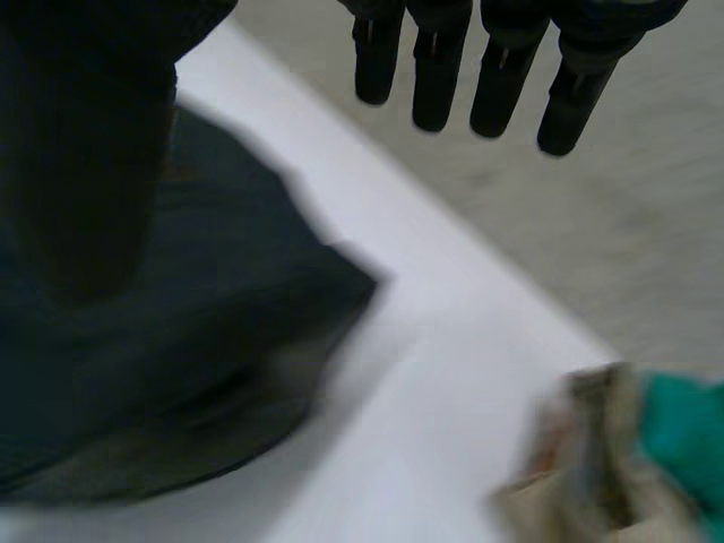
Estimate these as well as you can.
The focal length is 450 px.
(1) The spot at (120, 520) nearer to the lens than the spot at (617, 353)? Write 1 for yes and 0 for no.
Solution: 1
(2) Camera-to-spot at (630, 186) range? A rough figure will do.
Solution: The estimated depth of the spot at (630, 186) from the camera is 56cm.
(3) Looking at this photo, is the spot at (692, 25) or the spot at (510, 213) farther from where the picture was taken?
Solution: Seen from the camera, of the spot at (692, 25) and the spot at (510, 213) the further one is the spot at (510, 213).
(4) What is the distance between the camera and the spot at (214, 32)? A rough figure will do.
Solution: The spot at (214, 32) is at a depth of 66cm.
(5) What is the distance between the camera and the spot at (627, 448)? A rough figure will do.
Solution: The distance between the lens and the spot at (627, 448) is 27cm.
